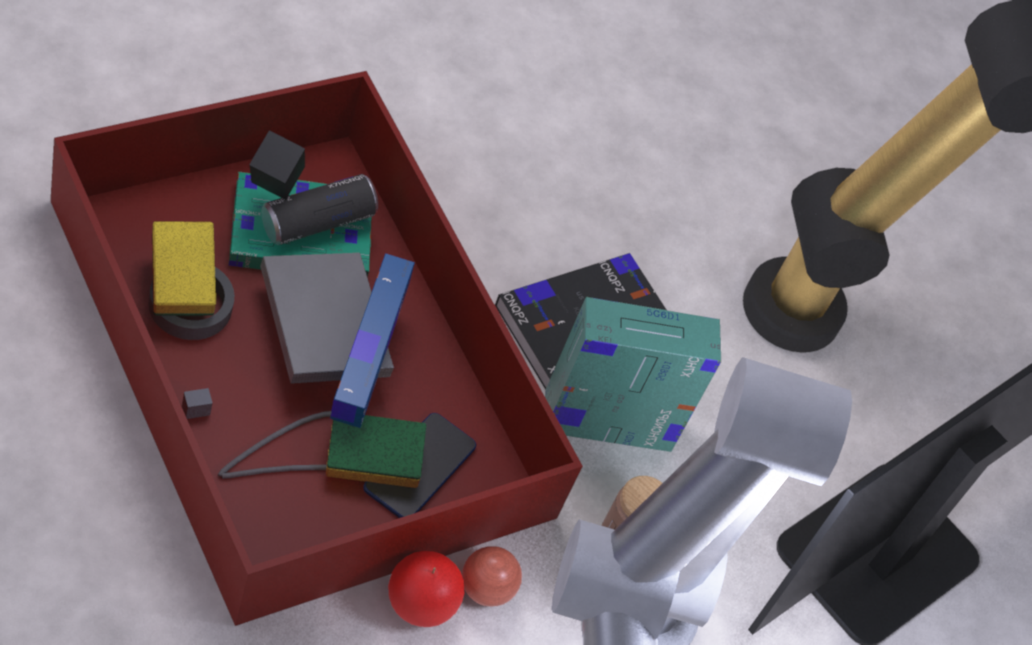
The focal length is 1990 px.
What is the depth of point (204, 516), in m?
2.13
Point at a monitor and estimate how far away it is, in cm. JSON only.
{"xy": [897, 523], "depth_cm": 226.9}
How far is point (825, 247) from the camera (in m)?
2.35
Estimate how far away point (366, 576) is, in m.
2.19
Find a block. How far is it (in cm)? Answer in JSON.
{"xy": [277, 165], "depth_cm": 231.8}
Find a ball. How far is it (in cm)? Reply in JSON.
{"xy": [492, 576], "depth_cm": 216.8}
